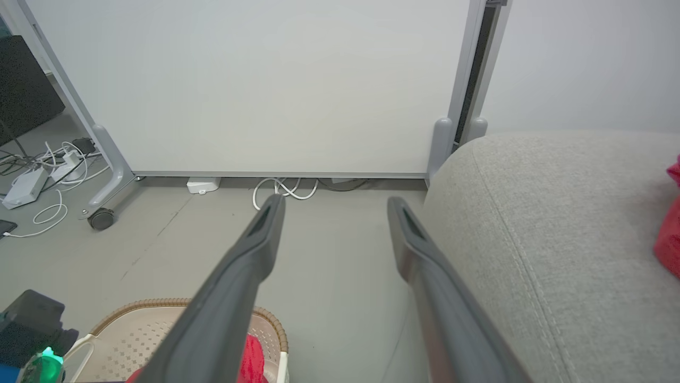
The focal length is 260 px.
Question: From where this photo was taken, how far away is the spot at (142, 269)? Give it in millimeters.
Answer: I'd estimate 612 millimeters.

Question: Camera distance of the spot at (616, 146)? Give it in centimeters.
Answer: About 27.1 centimeters from the camera.

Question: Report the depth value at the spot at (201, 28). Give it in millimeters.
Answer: About 537 millimeters.

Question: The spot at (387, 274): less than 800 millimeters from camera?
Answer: Yes

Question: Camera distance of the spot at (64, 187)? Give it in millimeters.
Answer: It's roughly 911 millimeters from the lens.

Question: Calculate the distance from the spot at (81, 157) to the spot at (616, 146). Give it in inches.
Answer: Close to 60.4 inches.

